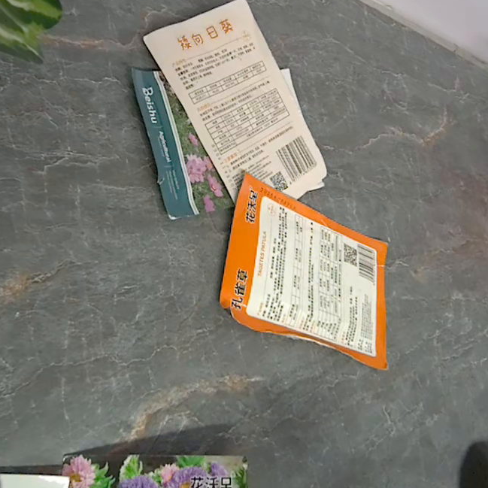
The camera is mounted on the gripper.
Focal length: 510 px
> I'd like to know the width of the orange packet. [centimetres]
10.6 centimeters
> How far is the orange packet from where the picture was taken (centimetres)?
42.6 centimeters
